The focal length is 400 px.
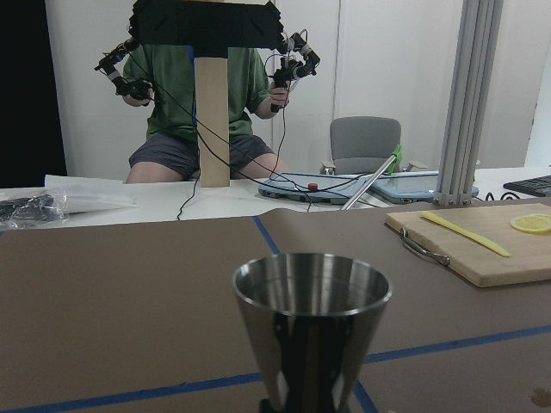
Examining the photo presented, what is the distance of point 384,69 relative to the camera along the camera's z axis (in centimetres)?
268.7

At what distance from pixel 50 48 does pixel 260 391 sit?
7.669ft

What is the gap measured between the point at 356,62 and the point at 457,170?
209.5 cm

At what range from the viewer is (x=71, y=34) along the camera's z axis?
7.089 ft

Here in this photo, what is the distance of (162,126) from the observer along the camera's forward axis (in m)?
1.628

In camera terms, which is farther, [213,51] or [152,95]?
[152,95]

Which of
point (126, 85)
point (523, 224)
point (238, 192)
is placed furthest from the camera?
point (126, 85)

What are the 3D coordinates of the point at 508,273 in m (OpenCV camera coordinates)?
(0.279, 0.077, 0.479)

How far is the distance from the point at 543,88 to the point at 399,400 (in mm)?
2559

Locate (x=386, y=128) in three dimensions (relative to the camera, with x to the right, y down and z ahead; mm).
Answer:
(661, -482, 2403)

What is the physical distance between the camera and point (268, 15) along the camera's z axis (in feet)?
3.858

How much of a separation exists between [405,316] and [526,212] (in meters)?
0.426

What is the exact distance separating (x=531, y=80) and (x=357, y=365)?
2.677 metres

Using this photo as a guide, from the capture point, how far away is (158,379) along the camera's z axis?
1.070 ft

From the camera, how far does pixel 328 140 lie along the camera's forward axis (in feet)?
8.971

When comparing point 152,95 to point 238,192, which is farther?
point 152,95

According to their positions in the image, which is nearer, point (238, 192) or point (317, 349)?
point (317, 349)

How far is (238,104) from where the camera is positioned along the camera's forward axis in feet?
5.557

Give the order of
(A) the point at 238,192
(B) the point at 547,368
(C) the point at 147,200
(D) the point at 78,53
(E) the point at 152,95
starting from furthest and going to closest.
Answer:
1. (D) the point at 78,53
2. (E) the point at 152,95
3. (A) the point at 238,192
4. (C) the point at 147,200
5. (B) the point at 547,368

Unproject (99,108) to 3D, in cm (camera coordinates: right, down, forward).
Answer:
(-101.5, -57.6, 230.3)

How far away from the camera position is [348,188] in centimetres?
118.1

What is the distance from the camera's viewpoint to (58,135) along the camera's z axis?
7.151 ft

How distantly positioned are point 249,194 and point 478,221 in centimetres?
70.6
